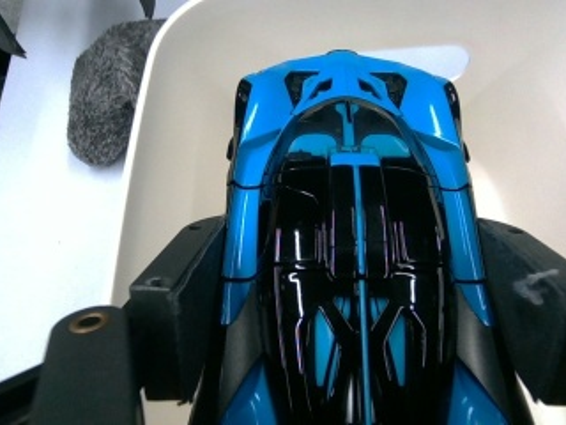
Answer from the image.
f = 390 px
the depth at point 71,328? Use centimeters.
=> 6.3 centimeters.
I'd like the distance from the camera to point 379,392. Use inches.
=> 2.8 inches.
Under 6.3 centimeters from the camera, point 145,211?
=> No.
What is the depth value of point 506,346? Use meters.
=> 0.074 meters.
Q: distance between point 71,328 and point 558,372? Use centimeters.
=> 8.1 centimeters.
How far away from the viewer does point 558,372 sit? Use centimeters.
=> 6.2 centimeters.
